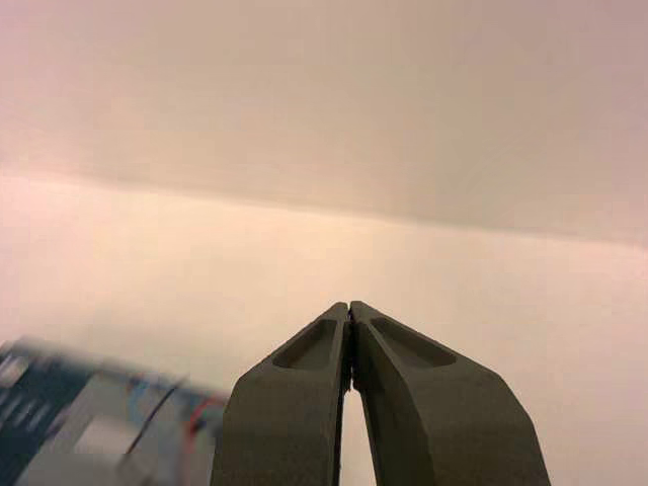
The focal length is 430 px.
Q1. Work out whether the point at x=539, y=52 or the point at x=483, y=167 is the more distant one.
A1. The point at x=483, y=167 is further.

Q2. Need to know the nearer one: the point at x=343, y=215 or the point at x=599, y=43.
A2. The point at x=599, y=43, it seems.

Q3. How far back from the lens is the point at x=647, y=35 (cm)?
A3. I'd say 43.9 centimeters.

Q4. Please report the distance between the lens and the point at x=494, y=128. (in cm)
A4. Depth: 53.7 centimeters.

Q5. please estimate depth for the point at x=635, y=78
(in cm)
A5. I'd say 46.8 centimeters.

